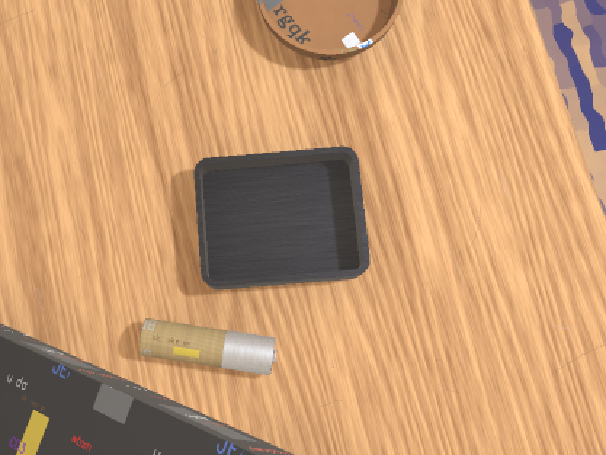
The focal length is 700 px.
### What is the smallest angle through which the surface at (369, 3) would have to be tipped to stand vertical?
~90 deg

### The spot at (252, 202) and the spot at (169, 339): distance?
~82 mm

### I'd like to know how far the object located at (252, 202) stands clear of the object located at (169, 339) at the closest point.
~20 mm

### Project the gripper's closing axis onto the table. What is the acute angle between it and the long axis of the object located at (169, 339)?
~9 deg

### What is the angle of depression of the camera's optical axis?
~80 deg

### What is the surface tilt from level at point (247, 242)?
~0 deg

